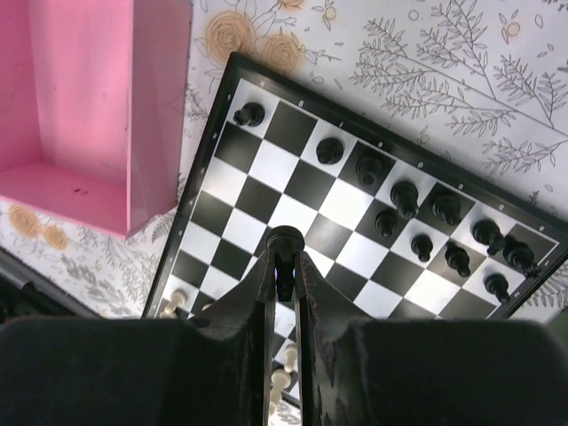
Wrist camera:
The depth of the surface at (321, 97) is twenty-four centimetres.
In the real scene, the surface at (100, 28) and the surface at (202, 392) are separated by thirty-two centimetres, point to point.
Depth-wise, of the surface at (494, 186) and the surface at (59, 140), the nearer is the surface at (494, 186).
